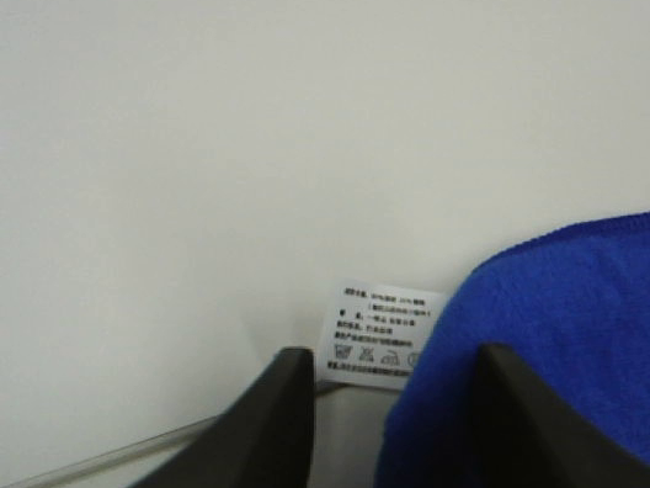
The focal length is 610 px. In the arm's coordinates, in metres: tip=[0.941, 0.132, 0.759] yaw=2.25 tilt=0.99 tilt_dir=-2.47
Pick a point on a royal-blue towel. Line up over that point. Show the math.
Royal-blue towel: at (649, 316)
Where the gripper would land: (385, 440)
Offset right in the image ~ 0.072 m
Offset up in the image ~ 0.035 m
Image right, in the arm's axes = (cos(yaw), sin(yaw)) = (cos(2.25), sin(2.25)) = (-0.628, 0.778)
Image up, in the arm's axes = (-sin(yaw), cos(yaw)) = (-0.778, -0.628)
Move = offset right * image right + offset up * image up = 0.072 * (-0.628, 0.778) + 0.035 * (-0.778, -0.628) = (-0.072, 0.034) m
Target = tip + move = (0.941, 0.132) + (-0.072, 0.034) = (0.869, 0.166) m
Length of the move = sqrt((-0.072)**2 + 0.034**2) = 0.080 m
Already lined up (within 0.02 m)? 0.080 >= 0.02, so no
